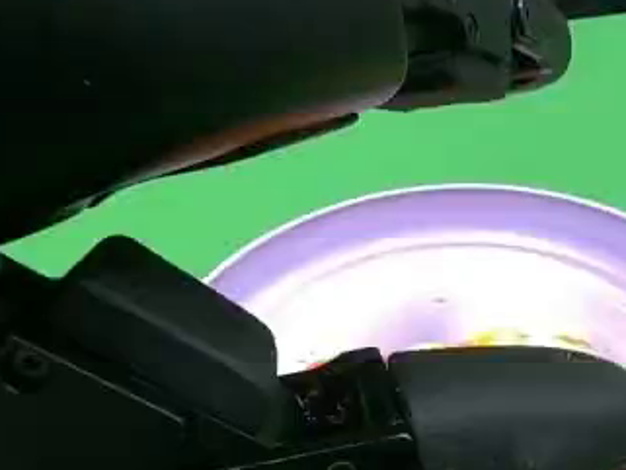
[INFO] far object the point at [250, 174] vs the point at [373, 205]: point at [250, 174]
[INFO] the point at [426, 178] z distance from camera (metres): 0.378
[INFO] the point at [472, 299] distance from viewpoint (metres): 0.286
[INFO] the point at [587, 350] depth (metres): 0.249
